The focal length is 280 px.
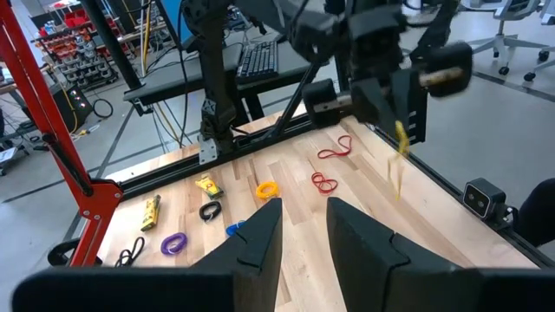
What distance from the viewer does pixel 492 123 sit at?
1970 mm

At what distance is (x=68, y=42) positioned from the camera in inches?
206.40

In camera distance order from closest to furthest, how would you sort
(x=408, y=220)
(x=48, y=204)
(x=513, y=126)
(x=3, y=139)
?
(x=408, y=220), (x=513, y=126), (x=48, y=204), (x=3, y=139)

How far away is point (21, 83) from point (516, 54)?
3556mm

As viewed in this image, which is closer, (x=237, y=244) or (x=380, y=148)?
(x=237, y=244)

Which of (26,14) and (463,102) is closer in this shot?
(463,102)

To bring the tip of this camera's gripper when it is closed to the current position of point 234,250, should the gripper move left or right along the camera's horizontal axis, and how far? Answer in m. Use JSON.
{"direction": "left", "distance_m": 0.021}

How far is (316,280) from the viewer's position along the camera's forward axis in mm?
429

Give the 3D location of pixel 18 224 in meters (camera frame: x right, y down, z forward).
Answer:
(-2.453, 0.614, 2.612)

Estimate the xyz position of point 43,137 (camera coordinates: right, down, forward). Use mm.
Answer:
(-248, -22, 292)

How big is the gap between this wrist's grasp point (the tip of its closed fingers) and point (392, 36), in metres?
0.268

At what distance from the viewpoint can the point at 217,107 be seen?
0.670 meters

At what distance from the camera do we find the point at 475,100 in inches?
87.74

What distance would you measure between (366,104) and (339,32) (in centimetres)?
13.0

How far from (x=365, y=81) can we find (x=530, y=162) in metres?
1.884

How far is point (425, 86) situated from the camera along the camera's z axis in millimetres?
319

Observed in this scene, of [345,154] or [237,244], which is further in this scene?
[345,154]

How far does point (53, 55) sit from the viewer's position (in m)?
5.196

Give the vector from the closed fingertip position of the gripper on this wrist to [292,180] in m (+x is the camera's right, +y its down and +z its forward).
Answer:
(0.019, 0.031, 0.527)

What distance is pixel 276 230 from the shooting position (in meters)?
0.077

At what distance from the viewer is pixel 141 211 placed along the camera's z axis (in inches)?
27.31

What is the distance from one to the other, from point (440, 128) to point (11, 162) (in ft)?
17.573

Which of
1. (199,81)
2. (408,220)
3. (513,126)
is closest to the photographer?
(408,220)

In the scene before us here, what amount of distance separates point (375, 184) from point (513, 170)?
5.097ft

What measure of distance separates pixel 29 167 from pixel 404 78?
15.633ft

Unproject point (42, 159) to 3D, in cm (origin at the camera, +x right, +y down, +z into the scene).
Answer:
(-322.4, 0.5, 376.5)

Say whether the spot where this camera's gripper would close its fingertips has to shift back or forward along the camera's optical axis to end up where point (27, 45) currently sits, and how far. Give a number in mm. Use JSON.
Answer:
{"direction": "forward", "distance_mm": 150}
